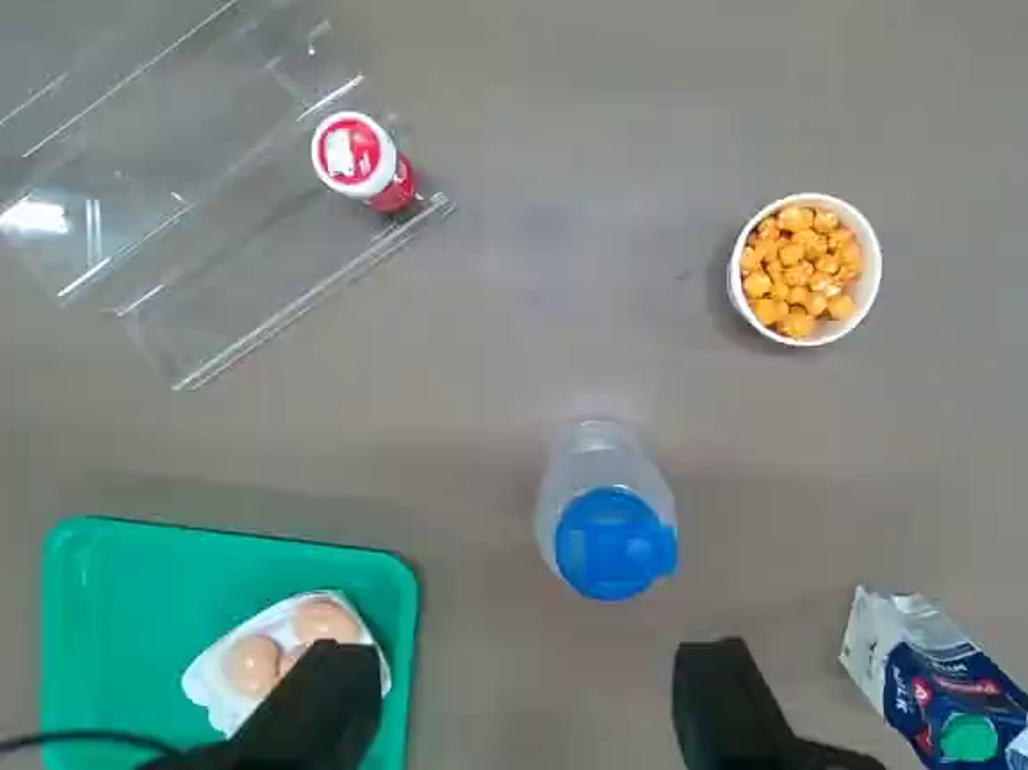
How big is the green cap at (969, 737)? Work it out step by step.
True size ~ 3.8 cm
Edge pixels: (939, 737), (996, 737)
Size in pixels = 996 - 939 = 57 px
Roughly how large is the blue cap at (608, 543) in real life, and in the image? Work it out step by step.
True size ~ 6.2 cm
Edge pixels: (569, 503), (649, 584)
Size in pixels = sqrt((649 - 569)**2 + (584 - 503)**2) = 114 px
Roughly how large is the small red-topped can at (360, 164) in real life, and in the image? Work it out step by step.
True size ~ 8.1 cm
Edge pixels: (326, 118), (394, 209)
Size in pixels = sqrt((394 - 326)**2 + (209 - 118)**2) = 114 px
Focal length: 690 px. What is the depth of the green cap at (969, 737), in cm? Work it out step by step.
Distance from the camera = focal length * true size / size in pixels = 690 * 3.8 / 57 = 46.0 cm
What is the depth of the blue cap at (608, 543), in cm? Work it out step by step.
Distance from the camera = focal length * true size / size in pixels = 690 * 6.2 / 114 = 37.5 cm
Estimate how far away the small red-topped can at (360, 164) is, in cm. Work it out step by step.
Distance from the camera = focal length * true size / size in pixels = 690 * 8.1 / 114 = 49.0 cm
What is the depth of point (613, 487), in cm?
39.0
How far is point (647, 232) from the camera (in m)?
0.59
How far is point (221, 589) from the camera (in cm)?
63.2
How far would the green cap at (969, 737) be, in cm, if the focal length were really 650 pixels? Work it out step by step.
Distance from the camera = focal length * true size / size in pixels = 650 * 3.8 / 57 = 43.3 cm
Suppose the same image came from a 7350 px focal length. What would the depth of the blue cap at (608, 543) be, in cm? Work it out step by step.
Distance from the camera = focal length * true size / size in pixels = 7350 * 6.2 / 114 = 399.7 cm
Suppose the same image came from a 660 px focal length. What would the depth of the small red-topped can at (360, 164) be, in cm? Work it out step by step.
Distance from the camera = focal length * true size / size in pixels = 660 * 8.1 / 114 = 46.9 cm
